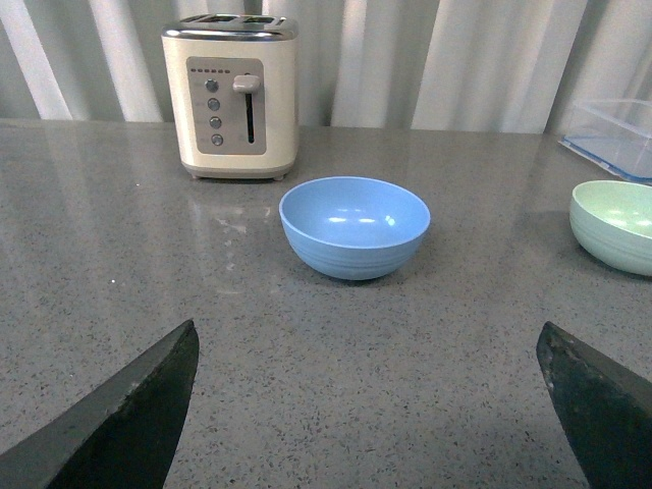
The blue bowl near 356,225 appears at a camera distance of 0.423 m.
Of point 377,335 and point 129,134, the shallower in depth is point 377,335.
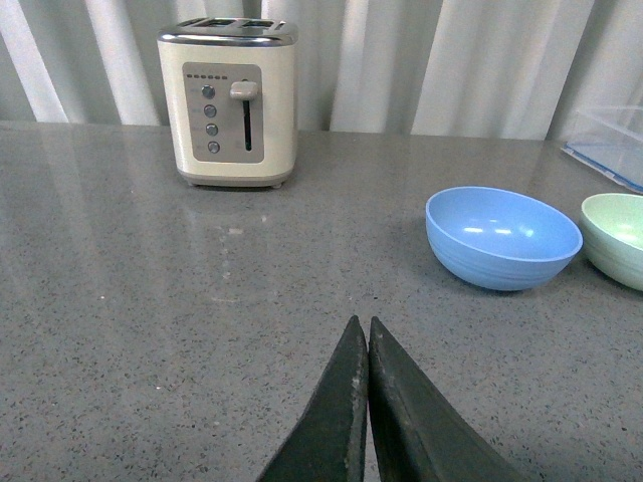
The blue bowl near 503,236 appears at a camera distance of 0.401 m.
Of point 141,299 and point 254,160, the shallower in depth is point 141,299.
